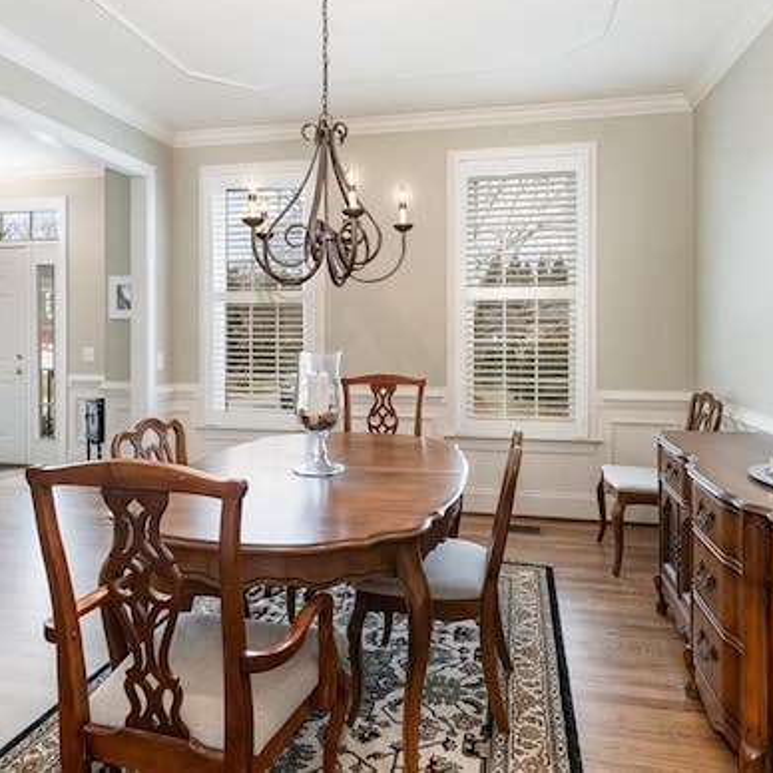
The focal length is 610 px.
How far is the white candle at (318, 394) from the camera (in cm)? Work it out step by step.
Edge pixels: (318, 373), (322, 414)
Physical size: about 14.8 cm
Size in pixels = sqrt((322 - 318)^2 + (414 - 373)^2) = 41 px
Distance from the camera = focal length * physical size / size in pixels = 610 * 14.8 / 41 = 220.2 cm
